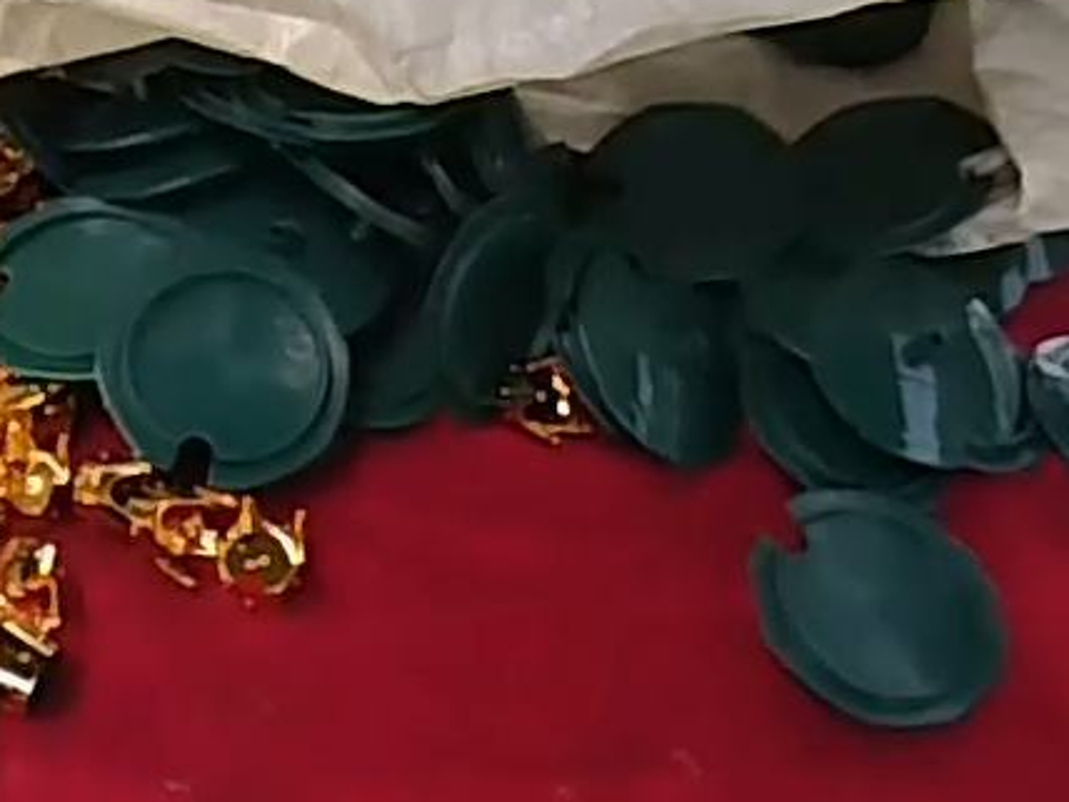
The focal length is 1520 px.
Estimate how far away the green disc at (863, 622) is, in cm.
45.0
